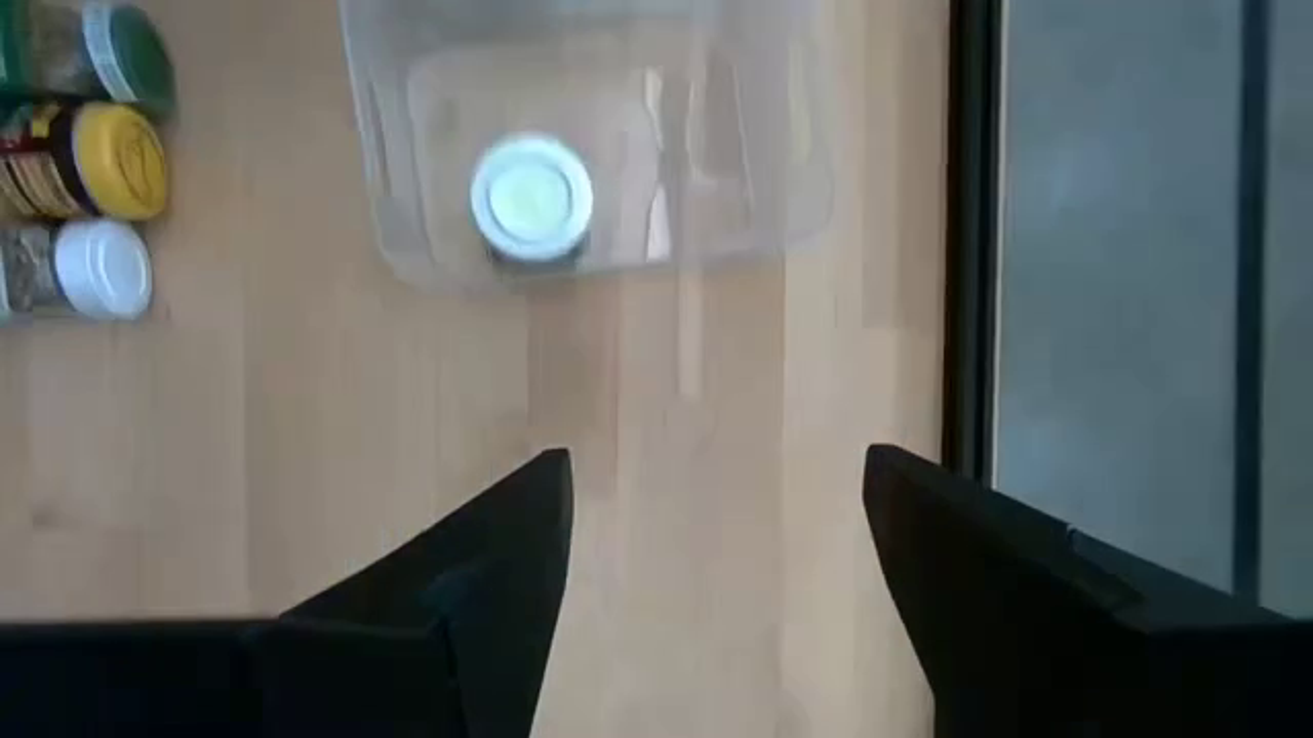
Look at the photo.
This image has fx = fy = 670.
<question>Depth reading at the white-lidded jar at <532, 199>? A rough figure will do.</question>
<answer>25 centimetres</answer>
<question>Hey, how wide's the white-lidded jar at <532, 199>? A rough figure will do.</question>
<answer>5 centimetres</answer>
